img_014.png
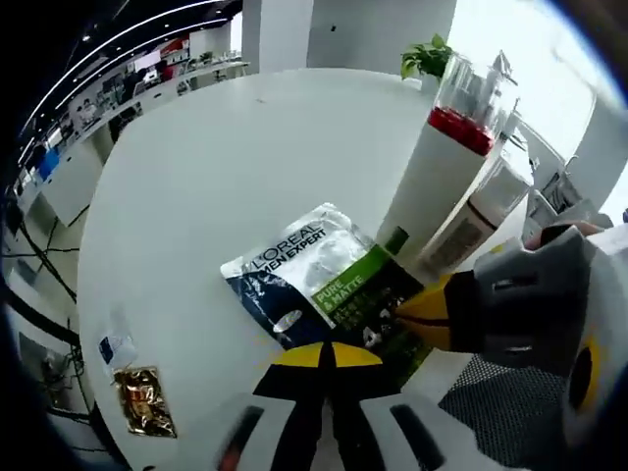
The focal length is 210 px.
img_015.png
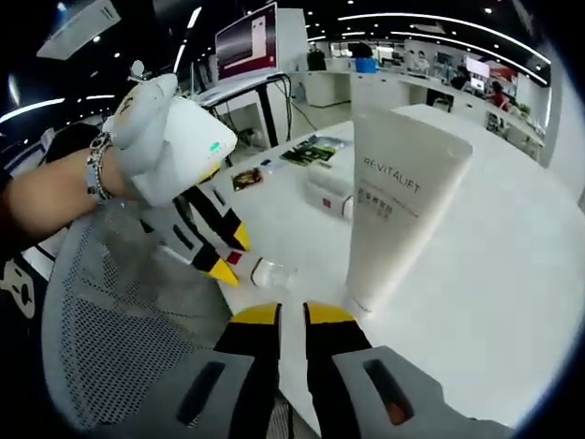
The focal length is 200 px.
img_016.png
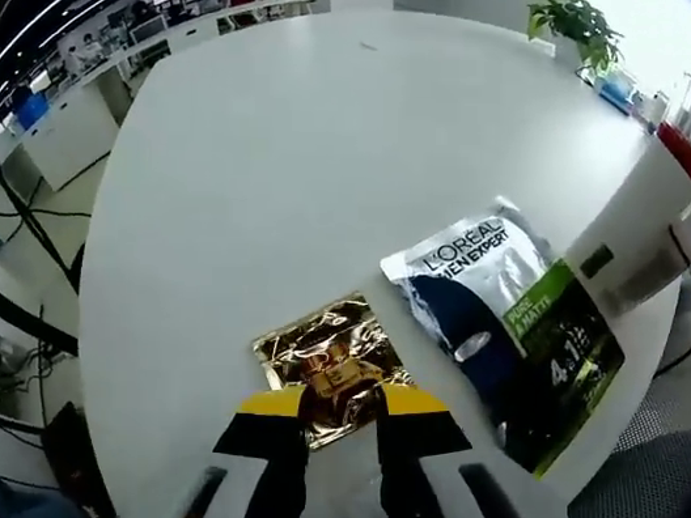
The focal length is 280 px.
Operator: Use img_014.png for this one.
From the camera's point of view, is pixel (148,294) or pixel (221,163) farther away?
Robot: pixel (221,163)
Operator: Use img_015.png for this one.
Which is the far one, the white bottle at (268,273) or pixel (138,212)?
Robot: the white bottle at (268,273)
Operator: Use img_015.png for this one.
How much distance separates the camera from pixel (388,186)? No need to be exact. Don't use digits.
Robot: eight centimetres
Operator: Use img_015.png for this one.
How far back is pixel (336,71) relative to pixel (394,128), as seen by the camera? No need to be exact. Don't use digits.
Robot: two hundred forty-one centimetres
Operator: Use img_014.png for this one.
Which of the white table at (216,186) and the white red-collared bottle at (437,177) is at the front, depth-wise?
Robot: the white red-collared bottle
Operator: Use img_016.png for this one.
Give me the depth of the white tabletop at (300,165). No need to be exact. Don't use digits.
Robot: twenty centimetres
